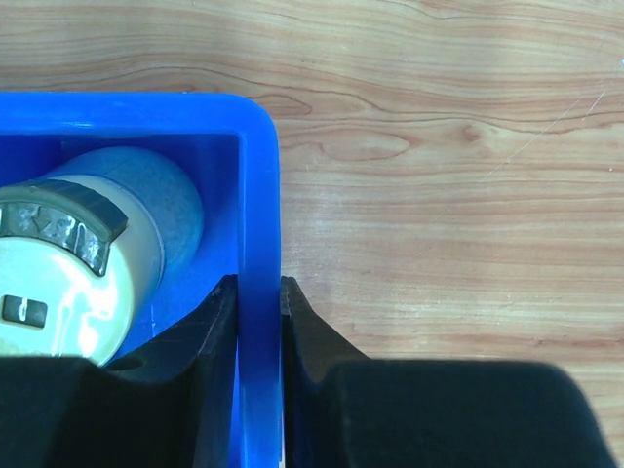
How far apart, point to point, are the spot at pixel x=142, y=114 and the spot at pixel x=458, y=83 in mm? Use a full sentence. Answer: A straight line from the spot at pixel x=142, y=114 to the spot at pixel x=458, y=83 would be 157mm long.
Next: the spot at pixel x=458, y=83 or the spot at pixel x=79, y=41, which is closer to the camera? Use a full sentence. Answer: Of the spot at pixel x=458, y=83 and the spot at pixel x=79, y=41, the shallower in depth is the spot at pixel x=79, y=41.
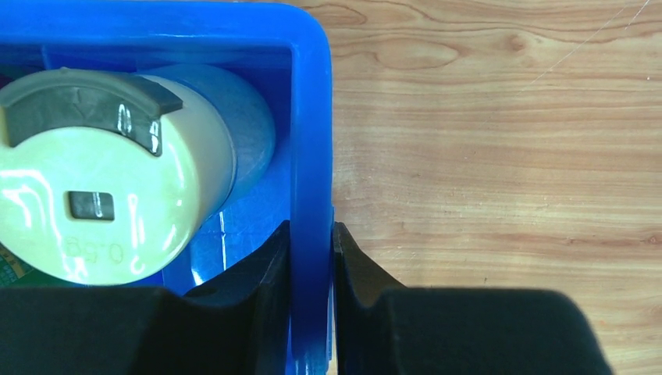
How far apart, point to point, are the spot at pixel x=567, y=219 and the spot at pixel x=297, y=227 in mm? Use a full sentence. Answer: A straight line from the spot at pixel x=567, y=219 to the spot at pixel x=297, y=227 would be 184mm long.
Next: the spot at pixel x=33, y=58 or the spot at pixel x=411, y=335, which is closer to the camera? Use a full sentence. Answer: Of the spot at pixel x=33, y=58 and the spot at pixel x=411, y=335, the shallower in depth is the spot at pixel x=411, y=335.
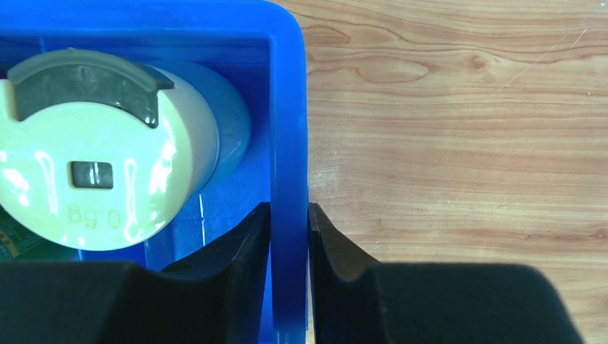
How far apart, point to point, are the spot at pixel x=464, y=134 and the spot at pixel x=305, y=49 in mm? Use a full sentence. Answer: A straight line from the spot at pixel x=464, y=134 to the spot at pixel x=305, y=49 would be 114mm long.
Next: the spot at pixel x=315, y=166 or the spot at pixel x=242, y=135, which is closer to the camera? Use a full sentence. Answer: Of the spot at pixel x=315, y=166 and the spot at pixel x=242, y=135, the shallower in depth is the spot at pixel x=242, y=135.
